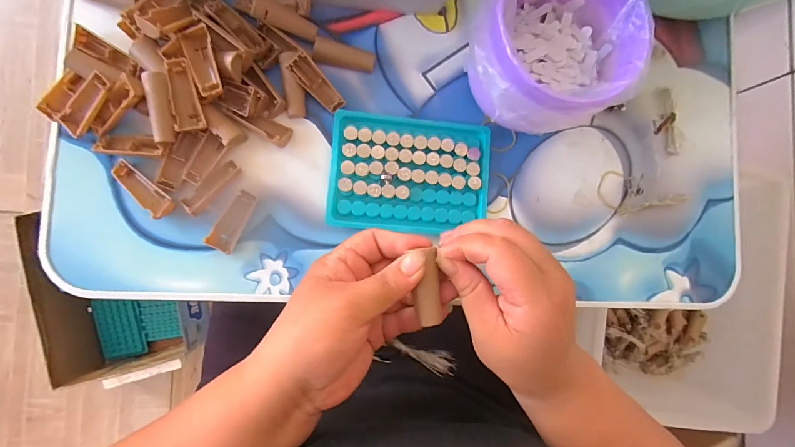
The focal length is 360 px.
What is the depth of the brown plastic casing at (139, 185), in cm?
27.4
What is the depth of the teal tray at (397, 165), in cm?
29.9
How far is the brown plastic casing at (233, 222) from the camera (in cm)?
27.9
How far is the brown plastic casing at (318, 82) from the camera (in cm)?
28.6
